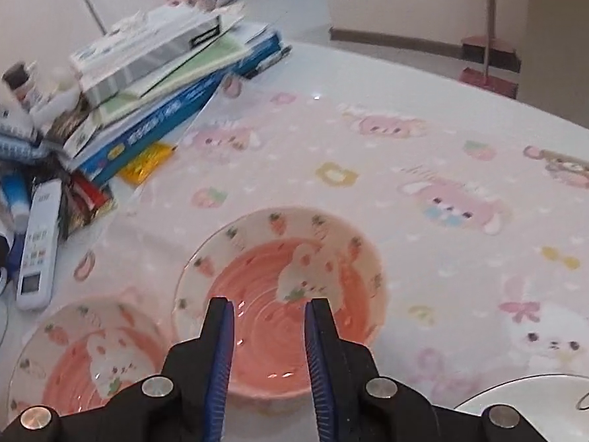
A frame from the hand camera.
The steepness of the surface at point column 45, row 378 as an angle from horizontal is 58 deg.
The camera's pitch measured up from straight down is 39 deg.
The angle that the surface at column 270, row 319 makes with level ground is 4 deg.
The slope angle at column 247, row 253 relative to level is 67 deg.
